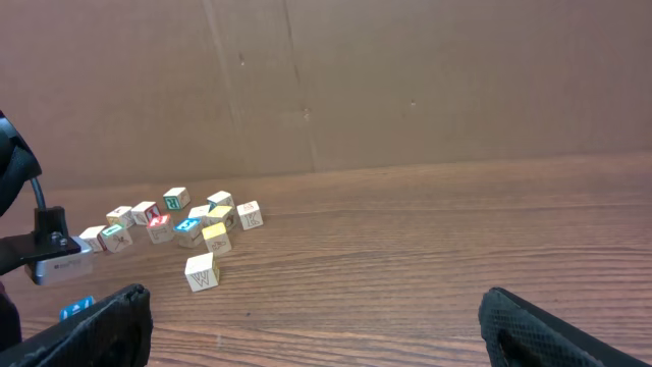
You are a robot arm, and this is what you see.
Prompt: If both were identical tools, which would look smaller to this wrist camera, the whitish wooden cube located at <202, 270> or the pale picture cube located at <177, 197>?
Response: The pale picture cube

Prompt: If the two objects were slid sideways until they lined up along the camera's line of sight, which would be blocked from view, the pale picture cube located at <177, 197> or the whitish wooden cube located at <202, 270>?
Response: The pale picture cube

